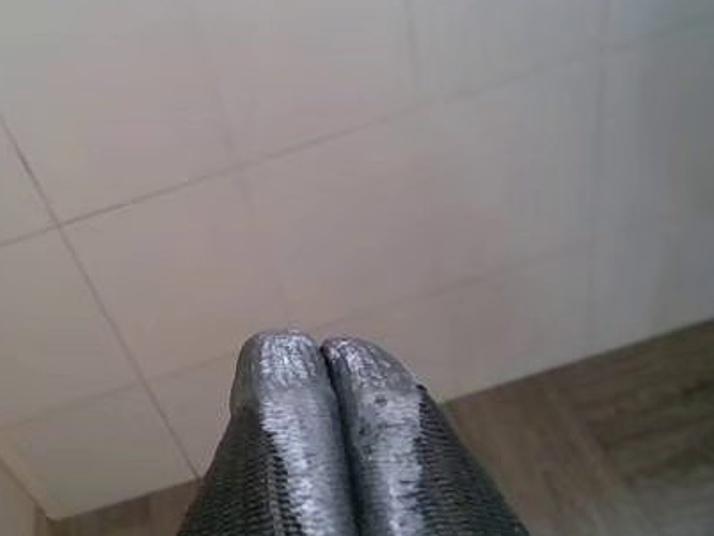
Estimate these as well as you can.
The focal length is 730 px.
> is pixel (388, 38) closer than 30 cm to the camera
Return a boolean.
False
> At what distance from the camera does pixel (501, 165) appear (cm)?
Roughly 81.3 cm from the viewpoint.
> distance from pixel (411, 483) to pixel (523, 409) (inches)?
Looks like 38.1 in.
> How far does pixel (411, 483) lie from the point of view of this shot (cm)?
I'd say 6.2 cm.
